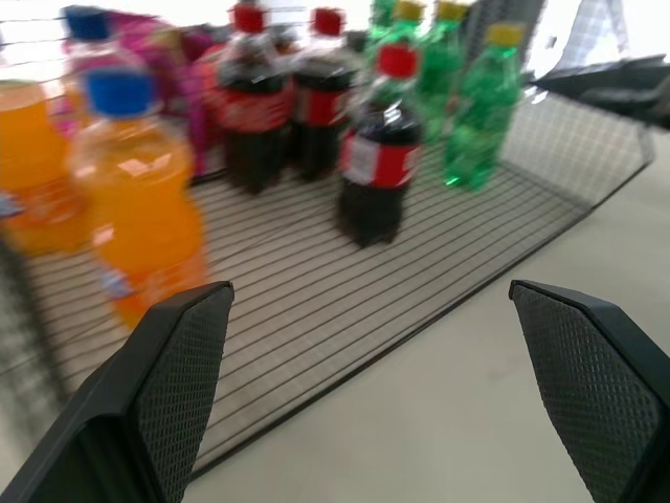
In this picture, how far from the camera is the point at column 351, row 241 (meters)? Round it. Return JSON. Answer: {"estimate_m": 0.36}
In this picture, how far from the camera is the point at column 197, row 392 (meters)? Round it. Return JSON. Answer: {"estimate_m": 0.08}
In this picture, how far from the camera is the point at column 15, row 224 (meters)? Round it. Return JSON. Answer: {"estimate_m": 0.29}
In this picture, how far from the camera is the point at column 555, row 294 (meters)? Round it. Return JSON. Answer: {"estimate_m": 0.09}
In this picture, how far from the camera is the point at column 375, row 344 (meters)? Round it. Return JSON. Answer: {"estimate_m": 0.28}
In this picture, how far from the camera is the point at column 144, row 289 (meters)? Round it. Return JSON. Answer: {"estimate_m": 0.23}
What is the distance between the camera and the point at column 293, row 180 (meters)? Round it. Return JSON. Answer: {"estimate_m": 0.42}
